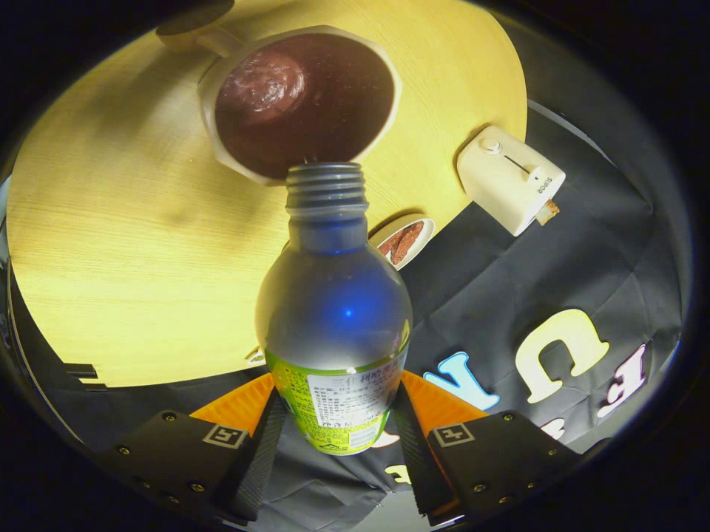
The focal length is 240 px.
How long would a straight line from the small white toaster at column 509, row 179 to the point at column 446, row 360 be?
0.602 m
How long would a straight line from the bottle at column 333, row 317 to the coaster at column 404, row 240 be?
0.464 m
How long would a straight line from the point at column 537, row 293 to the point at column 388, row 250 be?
0.470 m
